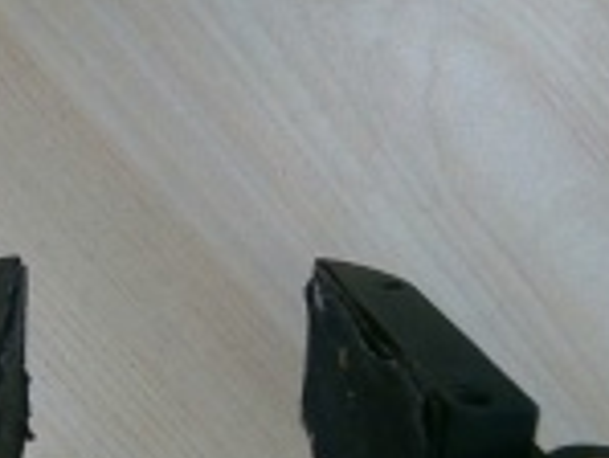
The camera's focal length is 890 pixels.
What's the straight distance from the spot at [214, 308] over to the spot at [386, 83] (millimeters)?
62 millimetres

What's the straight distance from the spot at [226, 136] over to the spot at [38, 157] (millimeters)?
41 millimetres

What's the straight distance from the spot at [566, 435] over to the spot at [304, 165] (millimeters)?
83 millimetres

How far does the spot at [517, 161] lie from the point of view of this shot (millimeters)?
212 millimetres

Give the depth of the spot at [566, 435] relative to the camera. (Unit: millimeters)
214 millimetres

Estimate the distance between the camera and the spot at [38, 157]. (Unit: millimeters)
188 millimetres

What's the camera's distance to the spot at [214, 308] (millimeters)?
196 millimetres

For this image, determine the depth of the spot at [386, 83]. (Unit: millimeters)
205 millimetres

